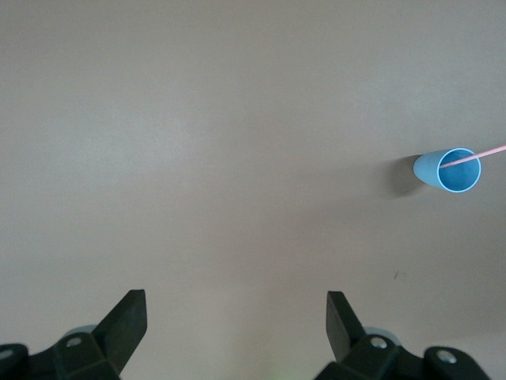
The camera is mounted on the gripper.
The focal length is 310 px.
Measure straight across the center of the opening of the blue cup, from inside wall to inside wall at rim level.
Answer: 0.070 m
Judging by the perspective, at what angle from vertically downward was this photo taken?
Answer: 7 deg
